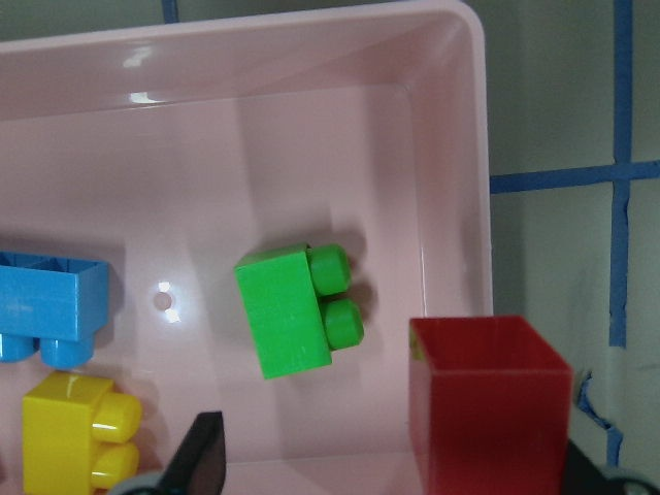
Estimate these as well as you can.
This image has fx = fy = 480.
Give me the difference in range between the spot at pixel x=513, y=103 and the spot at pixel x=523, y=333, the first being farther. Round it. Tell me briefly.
The spot at pixel x=513, y=103 is 5 in farther back.
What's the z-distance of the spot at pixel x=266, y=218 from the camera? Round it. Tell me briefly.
11 in from the camera.
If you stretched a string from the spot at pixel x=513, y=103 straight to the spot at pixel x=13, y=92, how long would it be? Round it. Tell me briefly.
It comes to 10 in.
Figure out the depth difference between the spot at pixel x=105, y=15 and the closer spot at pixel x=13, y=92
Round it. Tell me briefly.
2 in farther.
